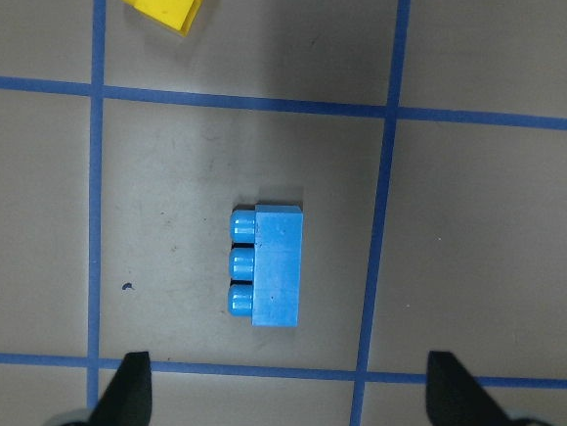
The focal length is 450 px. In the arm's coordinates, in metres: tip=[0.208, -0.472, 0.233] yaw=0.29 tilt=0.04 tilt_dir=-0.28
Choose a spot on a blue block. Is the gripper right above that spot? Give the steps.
Blue block: at (266, 261)
Where the gripper would land: (264, 234)
Offset right in the picture ≈ 0.001 m
Offset up in the picture ≈ -0.022 m
Picture right, in the arm's axes = (cos(yaw), sin(yaw)) = (cos(0.29), sin(0.29)) = (0.958, 0.286)
Picture up, in the arm's axes = (-sin(yaw), cos(yaw)) = (-0.286, 0.958)
Move = offset right × picture right + offset up × picture up = 0.001 × (0.958, 0.286) + (-0.022) × (-0.286, 0.958) = (0.007, -0.021) m
Target = tip + move = (0.208, -0.472) + (0.007, -0.021) = (0.215, -0.493) m
Length of the move = √(0.007² + (-0.021)²) = 0.022 m
Lined up (within 0.02 m)? 0.022 ≥ 0.02, so no
